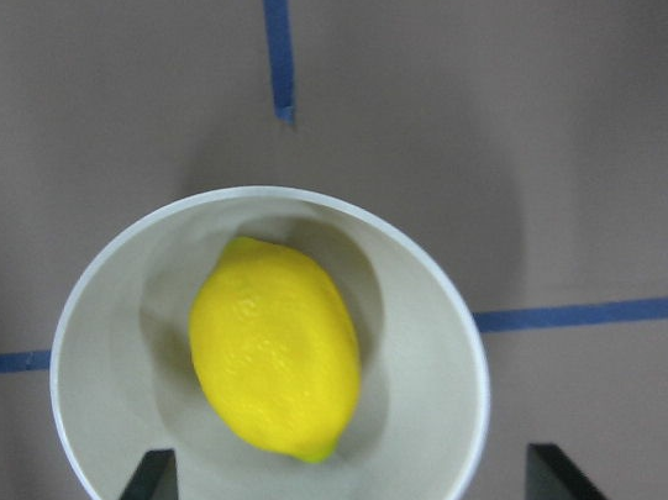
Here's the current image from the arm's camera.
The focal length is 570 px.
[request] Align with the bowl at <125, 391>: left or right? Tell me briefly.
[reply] My answer: left.
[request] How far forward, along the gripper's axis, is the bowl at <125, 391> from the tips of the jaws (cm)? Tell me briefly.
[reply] About 6.9 cm, forward only.
